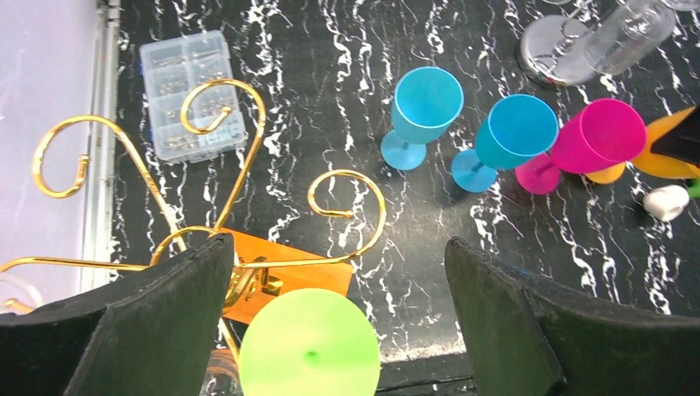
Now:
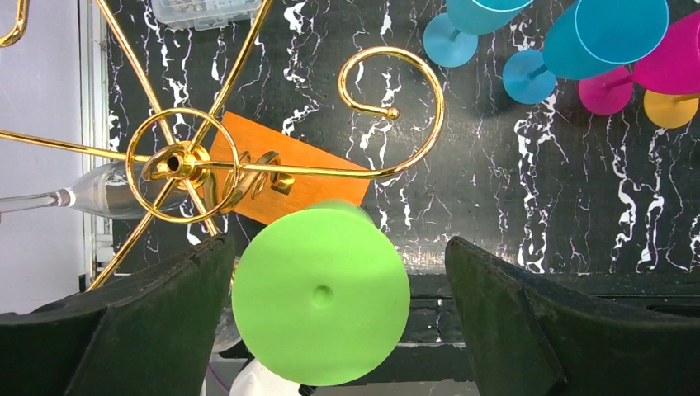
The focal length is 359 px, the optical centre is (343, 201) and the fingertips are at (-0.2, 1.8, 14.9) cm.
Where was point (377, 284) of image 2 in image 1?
[355, 345]
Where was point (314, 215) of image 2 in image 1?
[300, 294]
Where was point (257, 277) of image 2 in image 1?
[258, 351]
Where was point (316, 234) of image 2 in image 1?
[302, 308]
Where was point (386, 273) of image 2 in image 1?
[360, 335]
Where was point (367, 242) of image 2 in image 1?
[341, 311]
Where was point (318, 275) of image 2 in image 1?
[306, 343]
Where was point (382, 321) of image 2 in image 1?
[362, 375]
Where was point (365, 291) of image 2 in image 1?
[344, 352]
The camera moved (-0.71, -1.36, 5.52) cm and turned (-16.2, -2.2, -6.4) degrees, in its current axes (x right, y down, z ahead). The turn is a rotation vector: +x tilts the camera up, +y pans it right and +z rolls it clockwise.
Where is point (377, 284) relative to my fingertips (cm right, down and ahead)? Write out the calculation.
Same point in image 1: (355, 345)
Lens distortion: small
Corrected for the turn = (355, 345) rotated by (16.2, 2.2, 6.4) degrees = (358, 238)
Parallax in y = 238 - 284 = -46 px
Pixels from centre = 238 - 201 = 37 px
Depth = (focal length × move down - pixels from centre × move ahead) / parallax = (359 × (-1.36) - 37 × 5.52) / (-46) = (-488.24 - 204.24) / (-46) = -692.48 / (-46) = 15.1 cm
Right of the camera = (x - centre x) × depth / focal length = (377 - 343) × 15.1 / 359 = 1.4 cm
Down from the camera = (y - centre y) × depth / focal length = (284 - 201) × 15.1 / 359 = 3.5 cm
From the fingertips = (right, down, depth) - fingertips = (1.4, 3.5, 15.1) - (-0.2, 1.8, 14.9) = (1.6, 1.7, 0.2) cm
If I closed now, would that point be between the fingertips? maybe
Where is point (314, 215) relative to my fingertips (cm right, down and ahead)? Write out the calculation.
Same point in image 1: (300, 294)
Lens distortion: small
Corrected for the turn = (300, 294) rotated by (16.2, 2.2, 6.4) degrees = (311, 186)
Parallax in y = 186 - 215 = -29 px
Pixels from centre = 186 - 201 = -15 px
Depth = (focal length × move down - pixels from centre × move ahead) / parallax = (359 × (-1.36) - (-15) × 5.52) / (-29) = (-488.24 - (-82.8)) / (-29) = -405.44 / (-29) = 14.0 cm
Right of the camera = (x - centre x) × depth / focal length = (314 - 343) × 14.0 / 359 = -1.1 cm
Down from the camera = (y - centre y) × depth / focal length = (215 - 201) × 14.0 / 359 = 0.5 cm
From the fingertips = (right, down, depth) - fingertips = (-1.1, 0.5, 14.0) - (-0.2, 1.8, 14.9) = (-0.9, -1.3, -0.9) cm
If I closed now, would that point be between the fingertips? maybe
